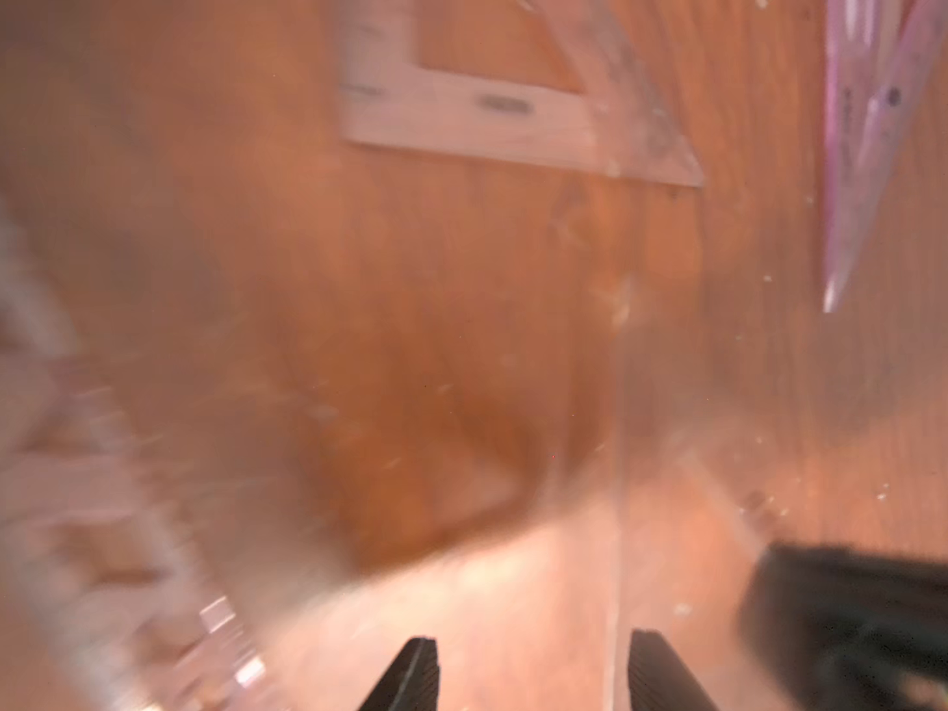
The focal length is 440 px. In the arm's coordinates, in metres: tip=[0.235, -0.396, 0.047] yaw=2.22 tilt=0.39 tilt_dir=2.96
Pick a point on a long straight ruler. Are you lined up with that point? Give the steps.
Long straight ruler: pixel (882, 52)
Where the gripper would land: (506, 556)
Error right in the picture ~ 0.108 m
Error up in the picture ~ 0.131 m
Picture right, in the arm's axes = (cos(yaw), sin(yaw)) = (cos(2.22), sin(2.22)) = (-0.605, 0.797)
Picture up, in the arm's axes = (-sin(yaw), cos(yaw)) = (-0.797, -0.605)
Move = error right * picture right + error up * picture up = 0.108 * (-0.605, 0.797) + 0.131 * (-0.797, -0.605) = (-0.170, 0.007) m
Target = tip + move = (0.235, -0.396) + (-0.170, 0.007) = (0.065, -0.389) m
Length of the move = sqrt((-0.170)**2 + 0.007**2) = 0.170 m
Lined up (within 0.02 m)? 0.170 >= 0.02, so no
